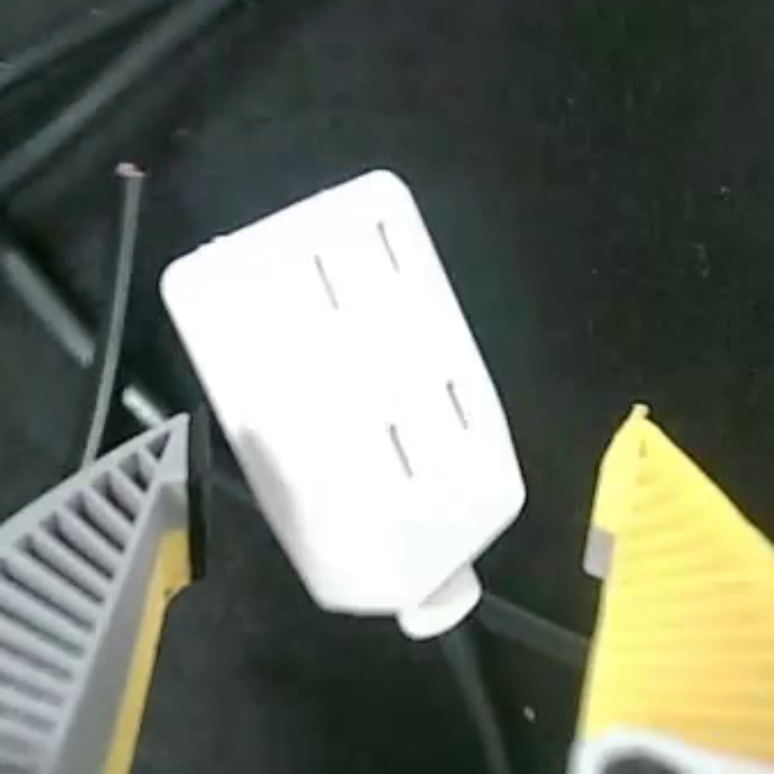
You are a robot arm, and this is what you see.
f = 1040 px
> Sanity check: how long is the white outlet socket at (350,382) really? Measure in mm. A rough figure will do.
~58 mm
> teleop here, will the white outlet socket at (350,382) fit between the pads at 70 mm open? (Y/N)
Y
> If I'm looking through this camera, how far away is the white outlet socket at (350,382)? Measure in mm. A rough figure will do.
~128 mm
